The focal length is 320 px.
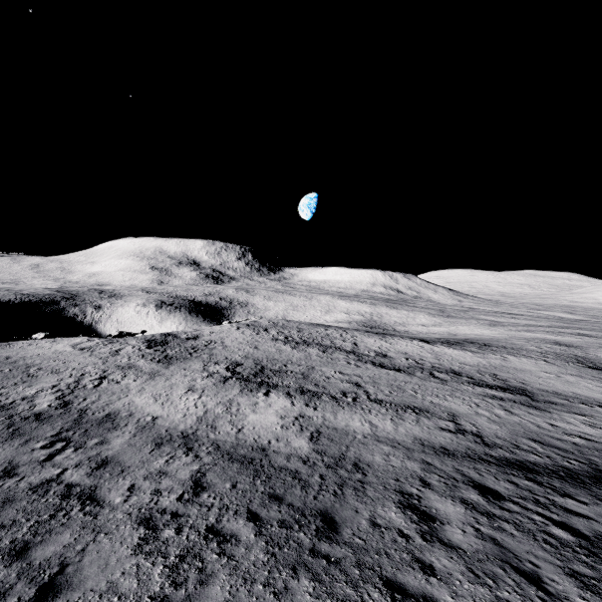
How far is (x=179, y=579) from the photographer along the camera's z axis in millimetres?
5917

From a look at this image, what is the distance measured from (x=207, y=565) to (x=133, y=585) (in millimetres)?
1342

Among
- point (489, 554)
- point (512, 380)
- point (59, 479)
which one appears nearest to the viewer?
point (489, 554)

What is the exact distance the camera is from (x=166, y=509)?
8.34m

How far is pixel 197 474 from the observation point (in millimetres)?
10426

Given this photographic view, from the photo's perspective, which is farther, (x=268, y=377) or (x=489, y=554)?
(x=268, y=377)

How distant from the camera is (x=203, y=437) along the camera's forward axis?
14278 millimetres

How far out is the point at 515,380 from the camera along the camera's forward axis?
29.7m

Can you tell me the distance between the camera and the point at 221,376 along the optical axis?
2471 cm

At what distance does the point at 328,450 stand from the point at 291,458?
5.87ft

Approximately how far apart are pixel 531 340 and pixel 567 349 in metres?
12.5

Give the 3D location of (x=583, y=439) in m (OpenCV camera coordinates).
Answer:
(14.18, 7.02, 15.94)

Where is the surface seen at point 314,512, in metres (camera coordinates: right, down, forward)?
(0.36, 5.71, 8.41)

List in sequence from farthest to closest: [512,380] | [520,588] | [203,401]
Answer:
1. [512,380]
2. [203,401]
3. [520,588]

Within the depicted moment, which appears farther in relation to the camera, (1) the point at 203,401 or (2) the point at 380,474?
(1) the point at 203,401

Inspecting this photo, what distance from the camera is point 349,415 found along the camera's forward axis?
57.9 ft

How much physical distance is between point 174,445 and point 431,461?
10.4 meters

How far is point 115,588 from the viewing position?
569cm

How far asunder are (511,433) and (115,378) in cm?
2494

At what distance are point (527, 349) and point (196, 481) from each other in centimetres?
5458

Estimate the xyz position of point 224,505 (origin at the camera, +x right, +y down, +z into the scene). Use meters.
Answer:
(-2.08, 5.61, 8.53)

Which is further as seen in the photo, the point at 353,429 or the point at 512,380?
the point at 512,380

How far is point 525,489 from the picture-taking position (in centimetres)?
1035
